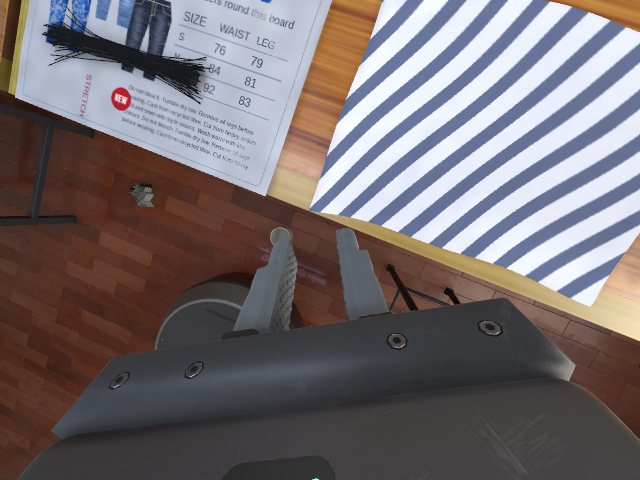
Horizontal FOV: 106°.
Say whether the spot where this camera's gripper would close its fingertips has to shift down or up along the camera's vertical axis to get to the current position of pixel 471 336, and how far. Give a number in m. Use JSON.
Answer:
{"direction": "down", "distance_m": 0.016}

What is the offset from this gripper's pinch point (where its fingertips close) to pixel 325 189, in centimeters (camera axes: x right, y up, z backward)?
(0.8, 5.2, -7.2)

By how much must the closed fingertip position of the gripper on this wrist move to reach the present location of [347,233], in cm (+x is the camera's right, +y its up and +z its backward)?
(1.8, 0.9, 1.5)

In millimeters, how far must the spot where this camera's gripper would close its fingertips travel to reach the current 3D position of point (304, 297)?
916

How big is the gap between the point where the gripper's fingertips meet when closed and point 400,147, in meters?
0.127

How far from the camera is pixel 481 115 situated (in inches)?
7.87

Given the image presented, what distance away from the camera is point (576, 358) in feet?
2.989

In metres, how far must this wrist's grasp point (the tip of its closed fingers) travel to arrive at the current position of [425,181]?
0.125

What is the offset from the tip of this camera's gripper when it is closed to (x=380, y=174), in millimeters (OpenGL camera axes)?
(57, 64, -64)

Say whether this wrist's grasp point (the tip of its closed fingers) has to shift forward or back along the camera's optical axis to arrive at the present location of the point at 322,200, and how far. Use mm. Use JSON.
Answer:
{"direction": "forward", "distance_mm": 73}

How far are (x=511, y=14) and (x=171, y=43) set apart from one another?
0.294 meters

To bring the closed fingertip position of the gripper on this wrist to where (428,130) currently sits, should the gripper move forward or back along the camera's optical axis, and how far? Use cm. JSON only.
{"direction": "forward", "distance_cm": 5.4}

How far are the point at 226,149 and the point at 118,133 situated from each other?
11.9 centimetres

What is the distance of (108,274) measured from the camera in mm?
1158

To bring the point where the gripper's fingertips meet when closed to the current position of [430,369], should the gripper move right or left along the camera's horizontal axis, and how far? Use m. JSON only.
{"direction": "right", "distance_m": 0.025}

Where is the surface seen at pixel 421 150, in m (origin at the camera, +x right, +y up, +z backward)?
(0.088, 0.078, -0.209)

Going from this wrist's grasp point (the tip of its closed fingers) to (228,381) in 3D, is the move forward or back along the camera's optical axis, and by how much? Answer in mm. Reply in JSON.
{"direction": "back", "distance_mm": 97}

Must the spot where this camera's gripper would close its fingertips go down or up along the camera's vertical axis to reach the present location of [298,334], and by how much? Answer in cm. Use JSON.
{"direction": "down", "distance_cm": 2.0}

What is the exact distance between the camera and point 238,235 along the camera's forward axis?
3.420 feet

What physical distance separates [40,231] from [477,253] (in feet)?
5.903
